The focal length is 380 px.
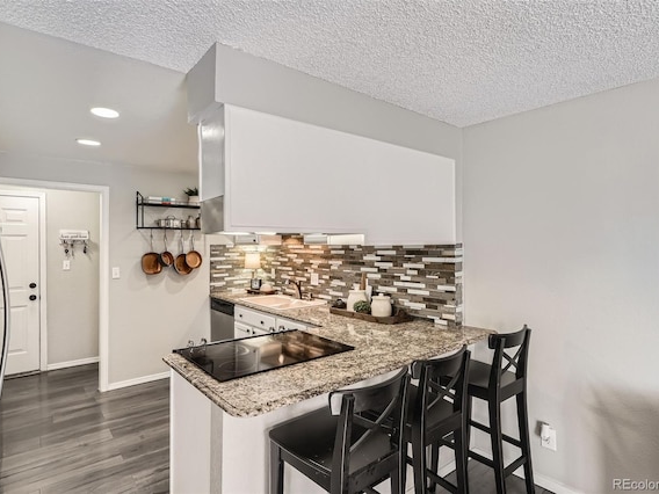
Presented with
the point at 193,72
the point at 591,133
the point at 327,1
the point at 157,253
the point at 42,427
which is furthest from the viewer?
the point at 157,253

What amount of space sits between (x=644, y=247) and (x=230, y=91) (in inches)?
86.0

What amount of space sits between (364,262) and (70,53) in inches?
92.8

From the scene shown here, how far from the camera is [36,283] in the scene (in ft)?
14.4

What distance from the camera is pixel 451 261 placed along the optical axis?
2.73 metres

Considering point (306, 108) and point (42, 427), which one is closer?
point (306, 108)

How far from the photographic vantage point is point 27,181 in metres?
3.33

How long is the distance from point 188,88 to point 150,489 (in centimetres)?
229

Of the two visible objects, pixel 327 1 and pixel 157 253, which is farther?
pixel 157 253

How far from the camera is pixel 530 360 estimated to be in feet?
8.13

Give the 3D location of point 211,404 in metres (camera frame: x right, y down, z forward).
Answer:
(-0.52, 0.69, 1.67)

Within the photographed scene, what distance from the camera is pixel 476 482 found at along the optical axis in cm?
245

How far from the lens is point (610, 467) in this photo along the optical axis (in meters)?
2.16

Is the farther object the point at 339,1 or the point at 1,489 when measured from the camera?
the point at 1,489

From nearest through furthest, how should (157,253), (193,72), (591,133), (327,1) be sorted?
(327,1)
(193,72)
(591,133)
(157,253)

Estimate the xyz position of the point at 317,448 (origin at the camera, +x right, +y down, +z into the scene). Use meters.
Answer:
(-0.05, 0.77, 1.46)

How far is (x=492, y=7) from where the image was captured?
1.37 m

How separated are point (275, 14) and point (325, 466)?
5.38ft

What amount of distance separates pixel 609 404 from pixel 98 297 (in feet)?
16.9

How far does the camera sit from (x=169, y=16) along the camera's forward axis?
1392 mm

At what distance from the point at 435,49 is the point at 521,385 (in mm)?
1806

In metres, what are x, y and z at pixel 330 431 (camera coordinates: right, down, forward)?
(0.00, 0.76, 1.58)

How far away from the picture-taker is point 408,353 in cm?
207
